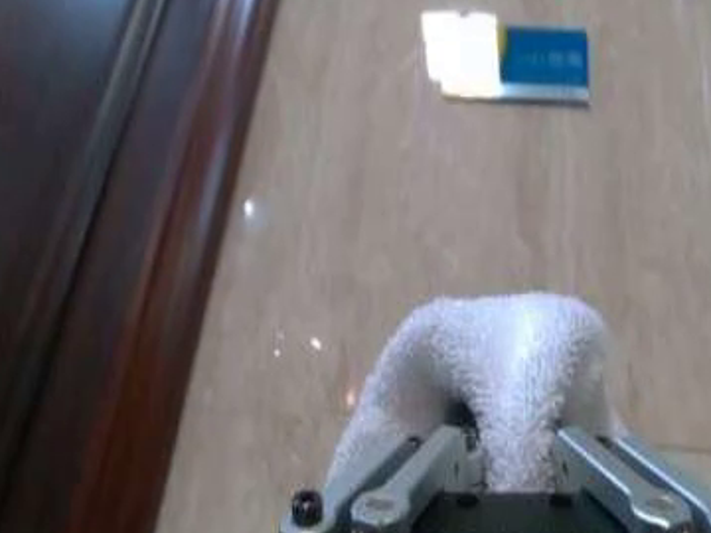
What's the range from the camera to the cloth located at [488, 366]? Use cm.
18.6 cm
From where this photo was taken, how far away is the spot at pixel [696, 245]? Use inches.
17.0 in
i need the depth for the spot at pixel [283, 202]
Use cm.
51.8 cm
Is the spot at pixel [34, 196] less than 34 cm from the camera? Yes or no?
no
